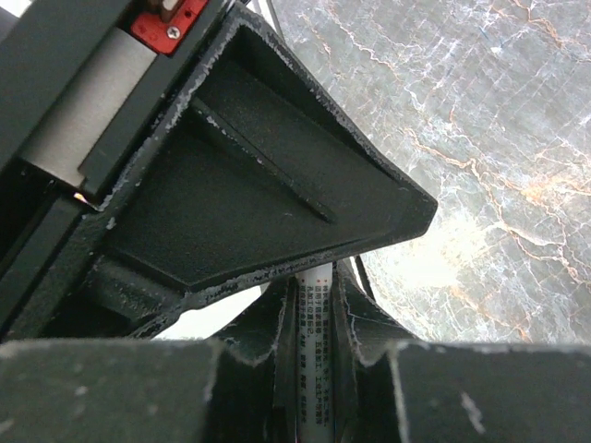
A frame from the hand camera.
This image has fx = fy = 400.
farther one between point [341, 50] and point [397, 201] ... Point [341, 50].
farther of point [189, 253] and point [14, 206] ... Point [189, 253].
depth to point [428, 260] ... 281 mm.
